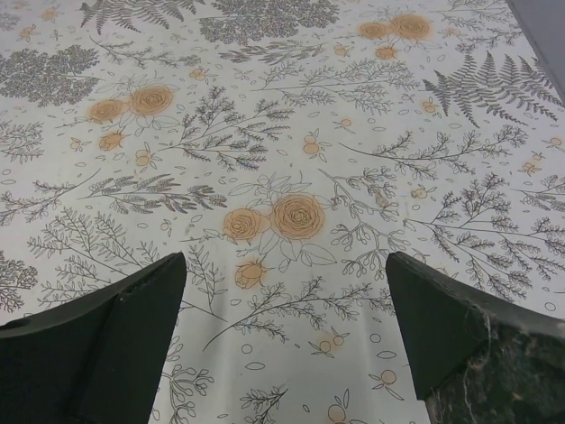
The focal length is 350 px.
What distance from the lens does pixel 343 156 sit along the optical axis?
0.291m

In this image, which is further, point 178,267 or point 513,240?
point 513,240

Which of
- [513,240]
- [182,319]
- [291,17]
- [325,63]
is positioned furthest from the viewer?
[291,17]

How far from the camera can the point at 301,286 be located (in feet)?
0.772

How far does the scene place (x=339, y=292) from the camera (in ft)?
0.763

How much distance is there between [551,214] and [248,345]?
0.241 m

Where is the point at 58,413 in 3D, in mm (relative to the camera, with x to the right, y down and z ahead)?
(-45, 41, 71)

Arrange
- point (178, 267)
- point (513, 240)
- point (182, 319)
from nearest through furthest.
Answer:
1. point (178, 267)
2. point (182, 319)
3. point (513, 240)

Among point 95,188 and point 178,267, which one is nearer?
point 178,267

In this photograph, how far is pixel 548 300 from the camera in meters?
0.227

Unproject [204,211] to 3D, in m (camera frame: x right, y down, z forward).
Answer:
(-0.059, 0.000, 0.267)

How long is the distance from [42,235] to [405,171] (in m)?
0.279

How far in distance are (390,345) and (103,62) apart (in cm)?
37.0

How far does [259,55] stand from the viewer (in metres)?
0.358

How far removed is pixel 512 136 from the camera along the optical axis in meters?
0.299

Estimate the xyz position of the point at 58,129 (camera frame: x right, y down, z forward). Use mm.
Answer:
(-198, -73, 313)

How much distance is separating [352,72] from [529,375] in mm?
327

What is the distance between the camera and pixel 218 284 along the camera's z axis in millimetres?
237

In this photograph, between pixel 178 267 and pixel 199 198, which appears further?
pixel 199 198

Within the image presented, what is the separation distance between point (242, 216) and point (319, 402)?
0.134 m

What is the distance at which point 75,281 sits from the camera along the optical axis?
0.240 metres

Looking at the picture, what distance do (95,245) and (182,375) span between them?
0.374 feet

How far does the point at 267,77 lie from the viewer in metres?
0.342
